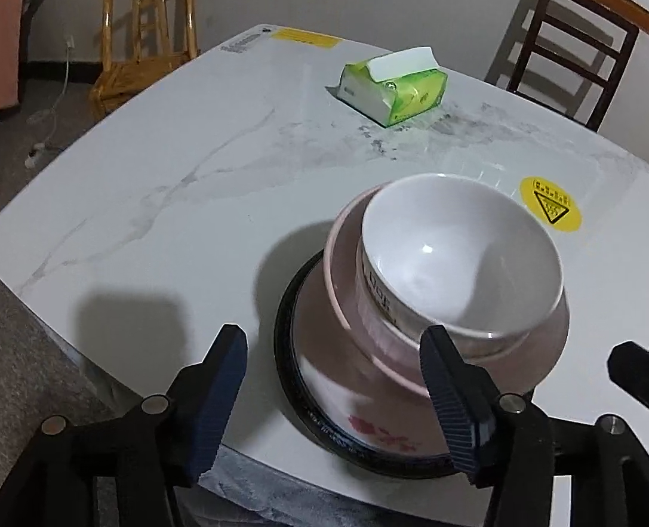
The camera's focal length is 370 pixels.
Tell me how far into the scene point (205, 120) sits, measured from the camera. Measure in cm. Return JSON.
Answer:
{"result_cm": 43.0}
Tell me how far into the scene point (344, 141) sits, measured from the camera. Measure in cm. Return JSON.
Answer:
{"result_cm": 42.3}
Tell me how far into the scene point (60, 367) sits, measured from the camera. Measure in cm. Return JSON.
Answer:
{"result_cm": 75.7}
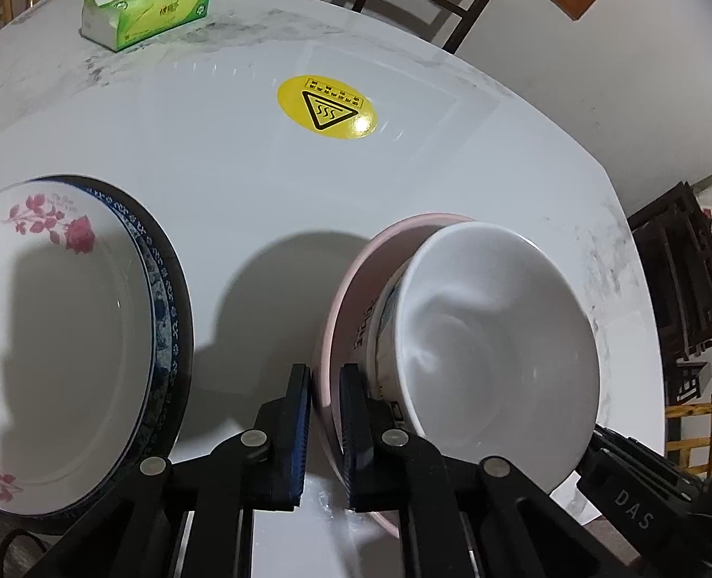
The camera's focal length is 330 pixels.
Tell me how far into the scene point (225, 271) sits, measured from the camera. Measure in cm. Return JSON.
Answer:
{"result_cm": 18.3}
Tell me how far into the scene point (262, 514) sits, measured from the camera. Measure in cm. Return JSON.
Answer:
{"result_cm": 14.1}
Tell me how far into the scene point (540, 190) sits, measured from the camera. Measure in cm. Return JSON.
Answer:
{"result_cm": 38.1}
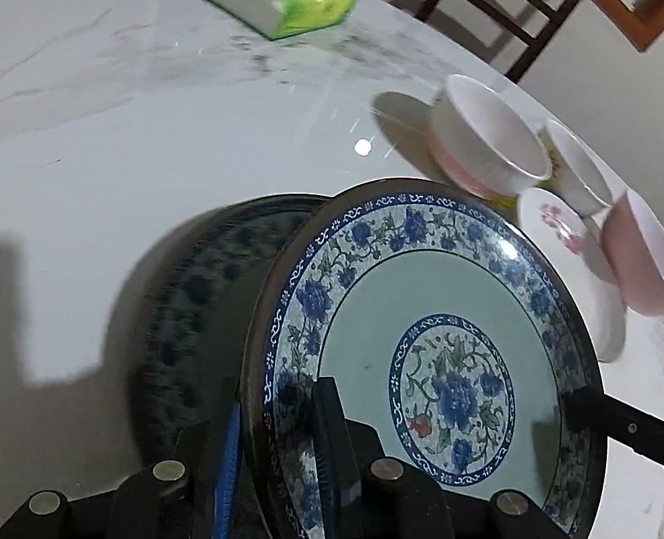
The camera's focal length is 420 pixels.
Tell me how far into the scene point (227, 67) sits, measured from the camera. Measure in cm. Return JSON.
Answer:
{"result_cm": 28.8}
Tell me how far into the scene point (22, 387) sits, measured from the camera. Measure in cm. Return JSON.
Answer:
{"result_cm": 13.2}
Tell me how far into the scene point (493, 246) sits, measured from the camera. Measure in cm. Return JSON.
Answer:
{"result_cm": 20.3}
